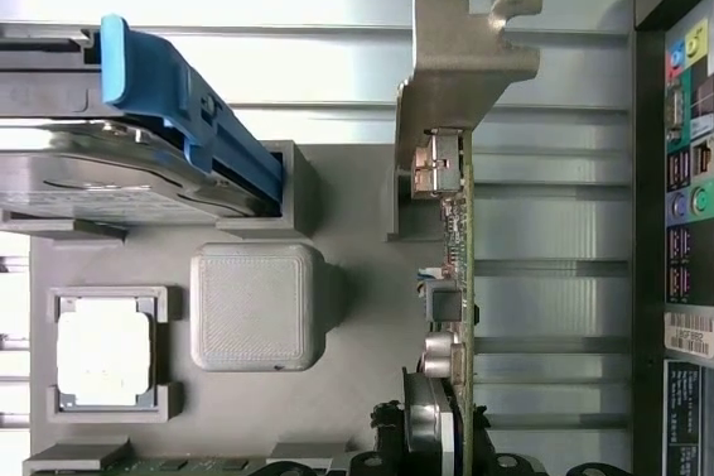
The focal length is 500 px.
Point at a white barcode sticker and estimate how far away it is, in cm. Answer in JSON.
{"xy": [688, 331], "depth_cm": 22.1}
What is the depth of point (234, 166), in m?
0.154
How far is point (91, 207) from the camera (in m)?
0.182
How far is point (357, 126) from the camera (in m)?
0.256
